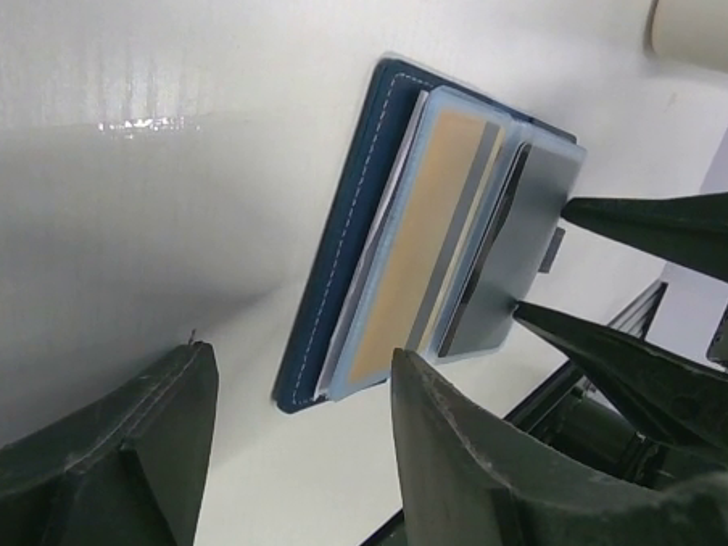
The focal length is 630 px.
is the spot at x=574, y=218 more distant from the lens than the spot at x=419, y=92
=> Yes.
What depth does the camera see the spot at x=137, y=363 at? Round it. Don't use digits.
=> Five inches.
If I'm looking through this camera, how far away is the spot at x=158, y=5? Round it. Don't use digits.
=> Four inches.
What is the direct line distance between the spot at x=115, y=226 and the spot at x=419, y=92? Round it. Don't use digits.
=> Four inches.
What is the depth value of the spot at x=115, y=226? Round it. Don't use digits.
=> Five inches.
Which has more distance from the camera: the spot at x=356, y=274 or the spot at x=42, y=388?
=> The spot at x=356, y=274.
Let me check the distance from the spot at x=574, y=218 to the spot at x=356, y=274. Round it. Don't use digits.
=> Five inches.
